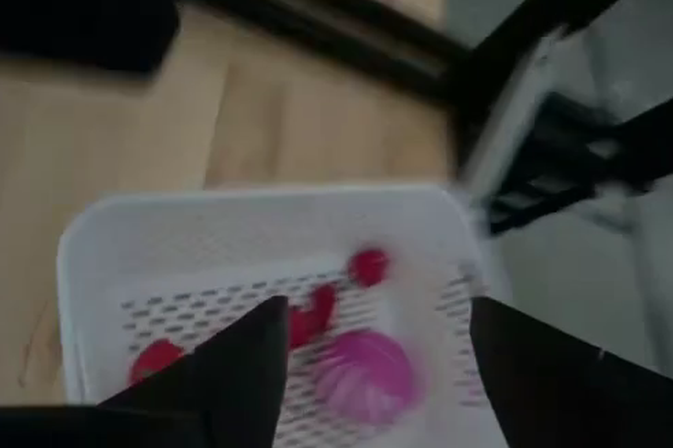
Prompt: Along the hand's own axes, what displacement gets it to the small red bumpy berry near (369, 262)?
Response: 0.7cm to the right, 4.7cm down, 15.2cm forward.

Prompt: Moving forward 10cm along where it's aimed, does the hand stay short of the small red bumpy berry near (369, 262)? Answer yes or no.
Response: Yes.

